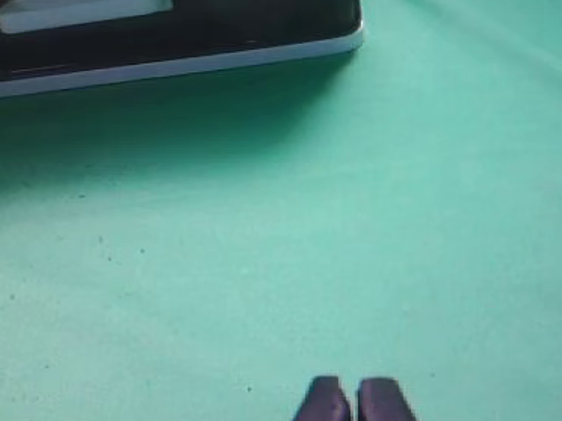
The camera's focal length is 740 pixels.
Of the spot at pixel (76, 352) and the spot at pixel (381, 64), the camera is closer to the spot at pixel (76, 352).
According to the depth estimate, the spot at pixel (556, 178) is 32.4 centimetres from the camera.
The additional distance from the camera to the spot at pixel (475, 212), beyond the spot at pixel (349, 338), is 4.3 centimetres.
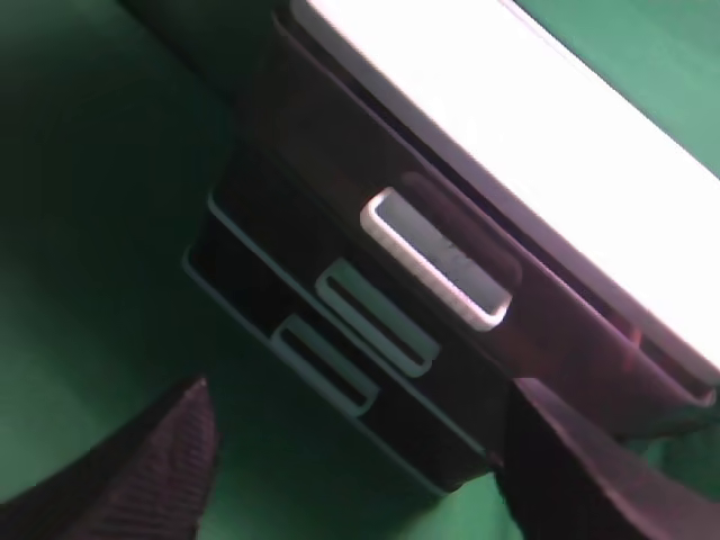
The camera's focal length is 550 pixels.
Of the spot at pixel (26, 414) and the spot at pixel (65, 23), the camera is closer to the spot at pixel (26, 414).
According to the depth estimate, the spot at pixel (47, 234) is 48.2 centimetres from the camera.
